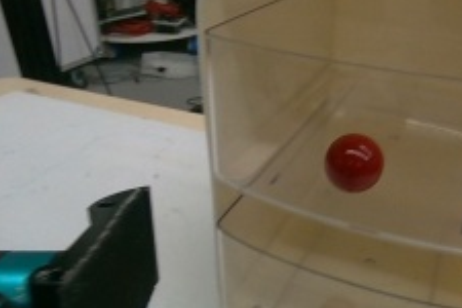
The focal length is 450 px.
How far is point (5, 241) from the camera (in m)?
0.308
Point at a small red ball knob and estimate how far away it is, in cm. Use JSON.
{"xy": [354, 157], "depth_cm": 13.4}
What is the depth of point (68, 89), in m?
0.560
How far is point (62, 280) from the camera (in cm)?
6.9
